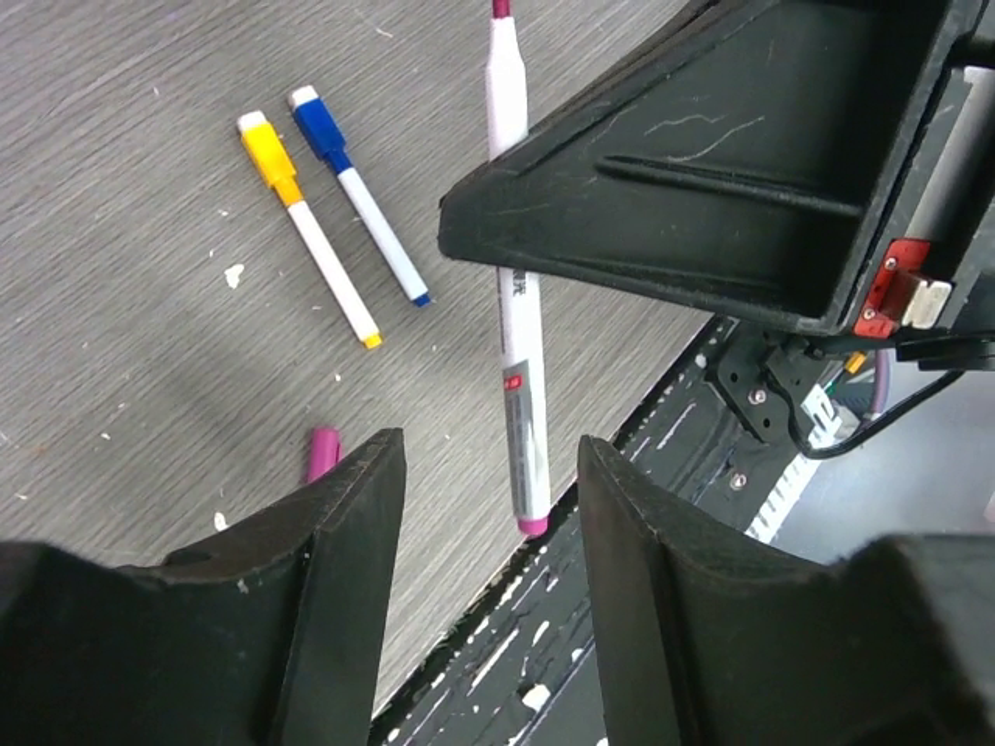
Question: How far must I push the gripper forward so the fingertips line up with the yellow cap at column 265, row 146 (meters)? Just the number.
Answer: 0.160

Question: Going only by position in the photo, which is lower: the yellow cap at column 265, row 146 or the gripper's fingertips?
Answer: the gripper's fingertips

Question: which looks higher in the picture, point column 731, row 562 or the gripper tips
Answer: the gripper tips

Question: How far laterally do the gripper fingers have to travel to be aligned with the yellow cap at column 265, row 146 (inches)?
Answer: 3.9 left

